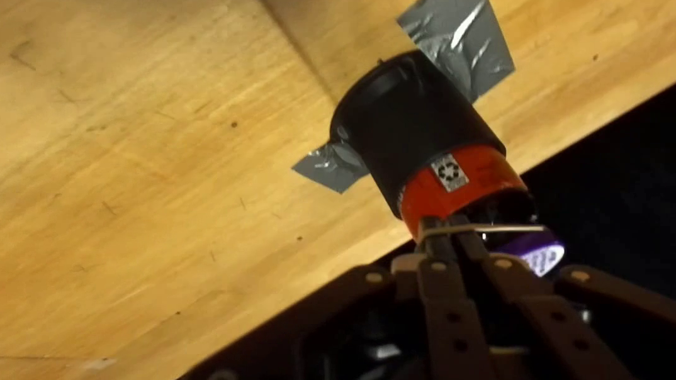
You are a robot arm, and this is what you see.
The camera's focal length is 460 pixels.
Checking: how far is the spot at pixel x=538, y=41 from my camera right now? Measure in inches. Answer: 12.8 in
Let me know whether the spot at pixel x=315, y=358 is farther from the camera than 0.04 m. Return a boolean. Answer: true
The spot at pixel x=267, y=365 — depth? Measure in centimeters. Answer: 9.1 cm
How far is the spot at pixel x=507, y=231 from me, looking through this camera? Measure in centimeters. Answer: 23.0 cm
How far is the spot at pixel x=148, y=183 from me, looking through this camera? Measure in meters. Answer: 0.281 m
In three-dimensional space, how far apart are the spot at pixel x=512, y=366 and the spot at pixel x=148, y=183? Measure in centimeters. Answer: 24.4 cm
